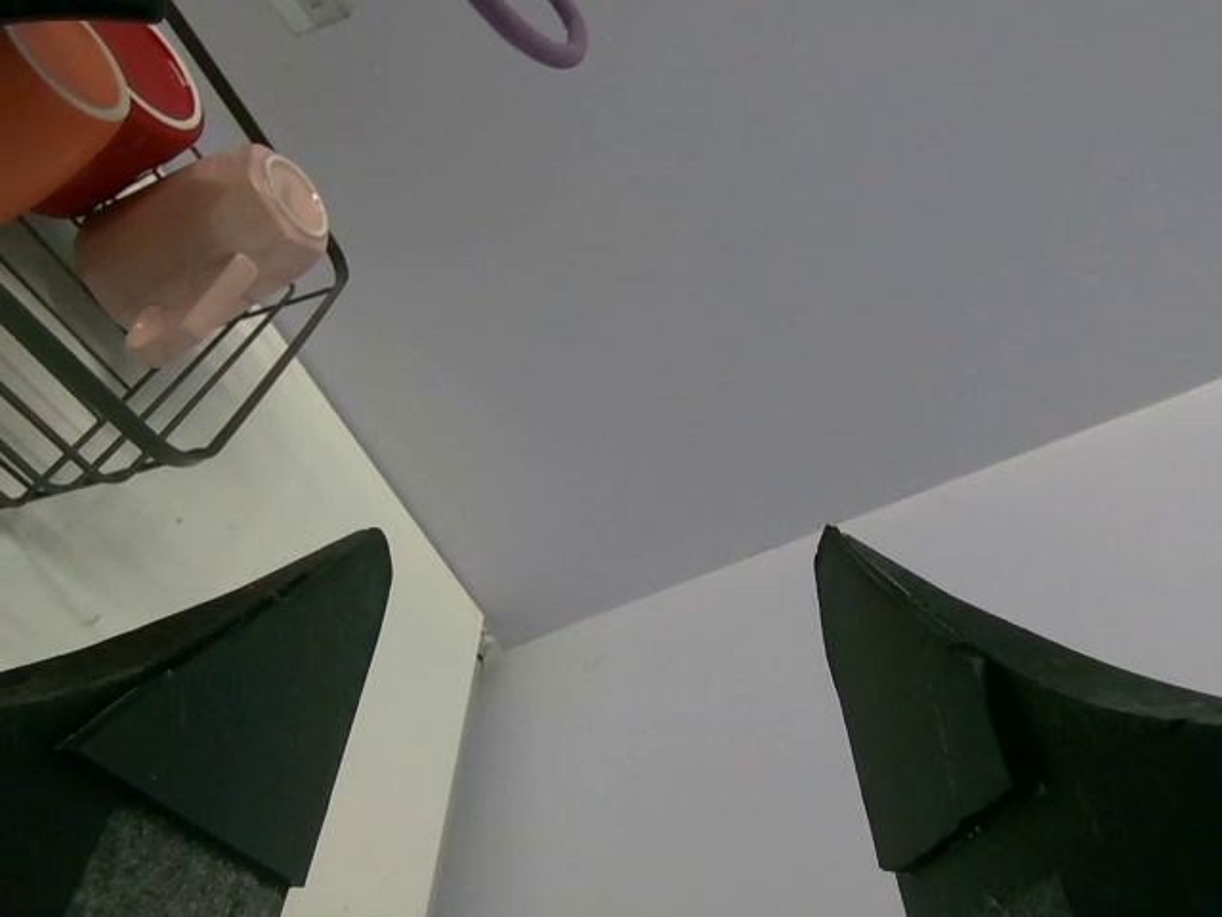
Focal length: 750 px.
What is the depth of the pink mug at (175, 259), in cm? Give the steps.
Physical size ≈ 12.7 cm
Edge pixels: (103, 307), (304, 174)
Size in the image = √((304 − 103)² + (307 − 174)²) = 241 px
Distance = focal length × physical size ÷ size in the image = 750 × 12.7 ÷ 241 = 39.5 cm
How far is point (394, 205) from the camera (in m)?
0.550
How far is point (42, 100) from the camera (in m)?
0.281
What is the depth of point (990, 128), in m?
0.525
